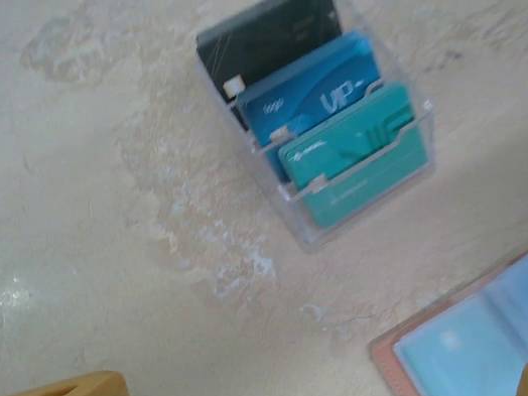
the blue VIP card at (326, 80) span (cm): 8.8
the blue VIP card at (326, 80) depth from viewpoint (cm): 23.2
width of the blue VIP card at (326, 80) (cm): 3.7
